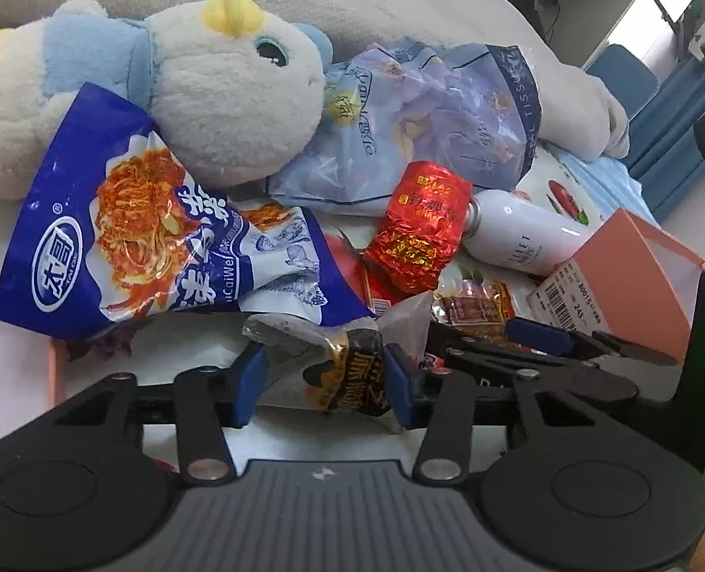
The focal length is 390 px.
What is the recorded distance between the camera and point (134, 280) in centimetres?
12.3

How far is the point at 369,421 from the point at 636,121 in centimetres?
269.9

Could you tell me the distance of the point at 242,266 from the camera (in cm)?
16.5

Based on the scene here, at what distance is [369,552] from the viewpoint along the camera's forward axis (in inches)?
1.76

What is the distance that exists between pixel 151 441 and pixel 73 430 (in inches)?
3.63

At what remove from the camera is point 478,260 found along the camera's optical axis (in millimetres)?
312

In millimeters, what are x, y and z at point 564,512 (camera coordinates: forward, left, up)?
(48, -34, -36)

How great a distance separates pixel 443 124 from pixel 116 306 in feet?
0.853

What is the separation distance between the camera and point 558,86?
0.573 m

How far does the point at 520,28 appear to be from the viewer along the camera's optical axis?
0.635m

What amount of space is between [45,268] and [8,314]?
0.021m

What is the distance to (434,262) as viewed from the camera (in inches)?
9.94

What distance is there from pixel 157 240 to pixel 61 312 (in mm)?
46

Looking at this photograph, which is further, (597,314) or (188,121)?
(597,314)

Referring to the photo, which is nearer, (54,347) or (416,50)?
(54,347)

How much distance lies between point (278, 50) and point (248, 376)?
17.1cm

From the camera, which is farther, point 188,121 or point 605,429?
point 188,121

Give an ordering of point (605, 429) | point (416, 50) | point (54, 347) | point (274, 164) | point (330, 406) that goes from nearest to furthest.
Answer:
point (605, 429)
point (54, 347)
point (330, 406)
point (274, 164)
point (416, 50)

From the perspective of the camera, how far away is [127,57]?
14.5cm

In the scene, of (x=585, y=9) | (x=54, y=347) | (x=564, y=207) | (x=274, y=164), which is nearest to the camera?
(x=54, y=347)

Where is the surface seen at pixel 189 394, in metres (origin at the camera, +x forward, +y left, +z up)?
(0.085, 0.038, -0.026)

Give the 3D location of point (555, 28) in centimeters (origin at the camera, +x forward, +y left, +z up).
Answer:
(158.1, -113.5, 136.0)

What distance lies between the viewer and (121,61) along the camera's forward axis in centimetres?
14.3
